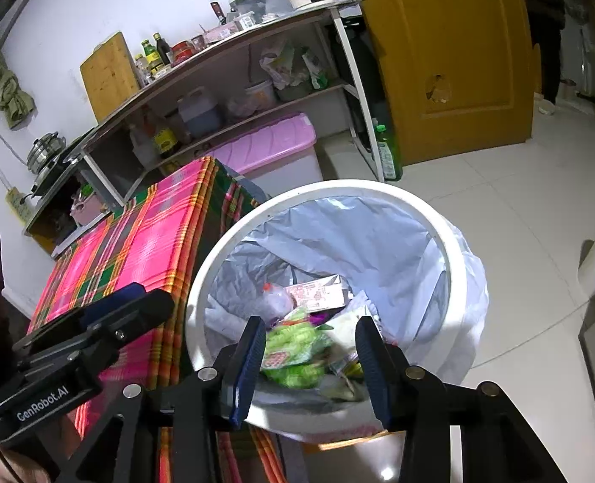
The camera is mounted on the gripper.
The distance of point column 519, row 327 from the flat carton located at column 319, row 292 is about 592 mm.
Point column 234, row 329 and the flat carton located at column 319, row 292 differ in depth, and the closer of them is point column 234, row 329.
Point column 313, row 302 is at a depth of 294 mm.
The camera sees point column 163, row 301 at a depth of 130 mm.
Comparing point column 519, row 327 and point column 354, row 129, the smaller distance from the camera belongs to point column 519, row 327.
